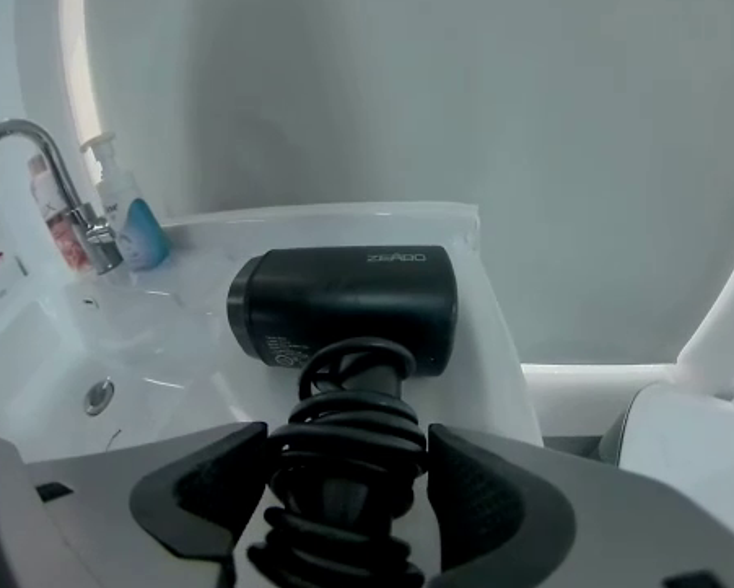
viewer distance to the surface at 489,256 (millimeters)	407
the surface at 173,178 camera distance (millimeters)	395
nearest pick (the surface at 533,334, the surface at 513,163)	surface at 513,163
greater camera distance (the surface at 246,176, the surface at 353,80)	surface at 246,176
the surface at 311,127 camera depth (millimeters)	326
